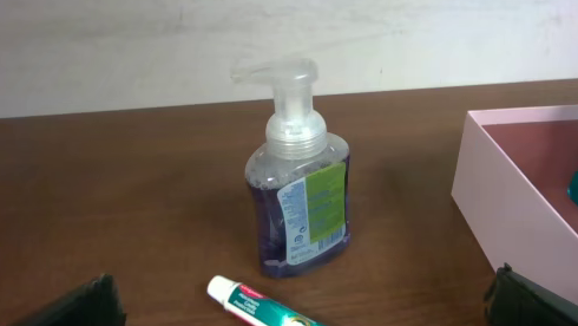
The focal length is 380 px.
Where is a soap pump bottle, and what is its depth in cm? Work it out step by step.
Position in the image: (299, 164)
Edges: (246, 174), (348, 160)
Span in the image = √((348 - 246)² + (174 - 160)²) = 103 px
Real span ≈ 7.2 cm
Distance from the camera = focal length · real span / span in the image = 380 · 7.2 / 103 = 26.6 cm
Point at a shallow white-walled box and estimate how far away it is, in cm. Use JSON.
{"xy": [511, 194], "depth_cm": 26.7}
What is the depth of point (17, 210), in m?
0.399
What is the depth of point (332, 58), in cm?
58.9
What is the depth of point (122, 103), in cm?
60.6
